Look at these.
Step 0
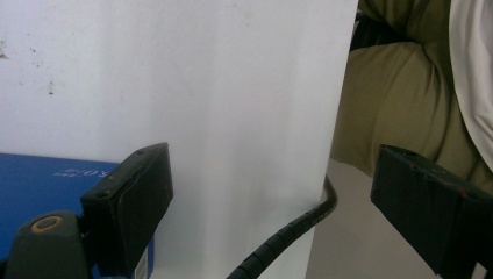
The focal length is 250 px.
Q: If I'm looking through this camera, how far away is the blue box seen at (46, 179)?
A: around 16.2 centimetres
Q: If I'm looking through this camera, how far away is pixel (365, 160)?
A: around 33.6 centimetres
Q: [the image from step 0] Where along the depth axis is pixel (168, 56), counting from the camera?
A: around 18.6 centimetres
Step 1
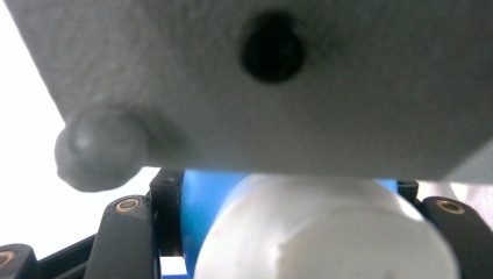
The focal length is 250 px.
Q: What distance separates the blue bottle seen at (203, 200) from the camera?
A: around 8.2 centimetres
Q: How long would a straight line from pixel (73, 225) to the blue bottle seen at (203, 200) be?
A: around 29.7 centimetres
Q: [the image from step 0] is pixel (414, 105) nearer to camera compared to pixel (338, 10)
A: no
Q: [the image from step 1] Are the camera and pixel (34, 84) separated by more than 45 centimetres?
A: no
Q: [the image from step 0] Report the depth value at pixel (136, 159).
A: around 8.5 centimetres
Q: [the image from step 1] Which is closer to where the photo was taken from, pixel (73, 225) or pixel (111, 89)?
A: pixel (111, 89)
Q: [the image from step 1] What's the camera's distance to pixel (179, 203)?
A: around 8.8 centimetres
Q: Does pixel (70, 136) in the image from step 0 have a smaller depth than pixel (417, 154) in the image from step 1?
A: no
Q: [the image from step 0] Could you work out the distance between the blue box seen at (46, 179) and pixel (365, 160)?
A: around 33.6 centimetres
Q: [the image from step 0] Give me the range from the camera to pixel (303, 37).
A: around 18.6 centimetres
